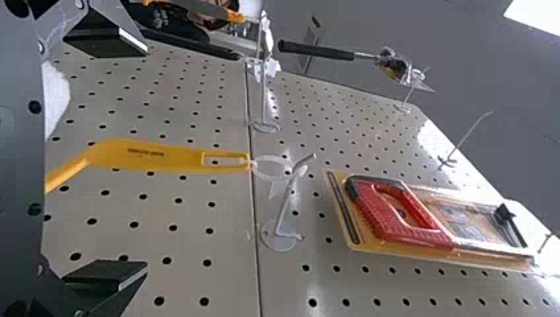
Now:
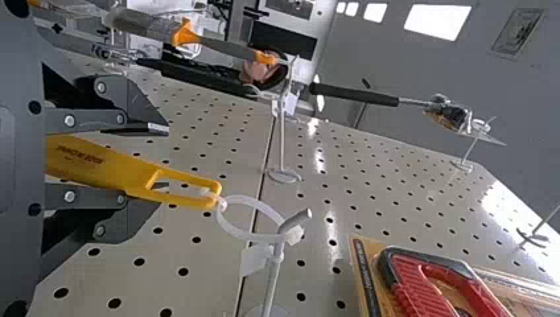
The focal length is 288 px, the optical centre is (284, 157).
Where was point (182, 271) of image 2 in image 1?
[211, 204]
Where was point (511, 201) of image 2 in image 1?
[436, 135]
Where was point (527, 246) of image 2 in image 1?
[443, 167]
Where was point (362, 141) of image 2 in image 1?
[323, 91]
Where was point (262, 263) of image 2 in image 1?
[281, 189]
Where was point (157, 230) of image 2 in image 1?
[182, 177]
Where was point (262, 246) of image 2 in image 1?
[282, 178]
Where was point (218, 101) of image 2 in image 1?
[191, 58]
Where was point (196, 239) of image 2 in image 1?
[213, 181]
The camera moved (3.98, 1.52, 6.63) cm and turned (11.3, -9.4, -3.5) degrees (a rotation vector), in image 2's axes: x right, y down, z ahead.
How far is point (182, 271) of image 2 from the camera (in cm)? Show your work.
Match in image 1: (211, 204)
Lens distortion: small
With the camera's turn undone = (211, 204) rotated by (-11.3, 9.4, 3.5) degrees = (253, 260)
Parallax in x = 253 - 182 = 71 px
Pixels from centre = 253 - 284 = -31 px
Depth = (focal length * move right - pixels from centre * move ahead) / parallax = (288 * 3.98 - (-31) * 6.63) / 71 = (1146.24 - (-205.53)) / 71 = 1351.77 / 71 = 19.0 cm
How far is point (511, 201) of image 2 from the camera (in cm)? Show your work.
Match in image 1: (436, 135)
Lens distortion: small
With the camera's turn undone = (436, 135) rotated by (-11.3, 9.4, 3.5) degrees = (504, 205)
Parallax in x = 504 - 511 = -7 px, too small to triangulate
Depth ~ 43.6 cm
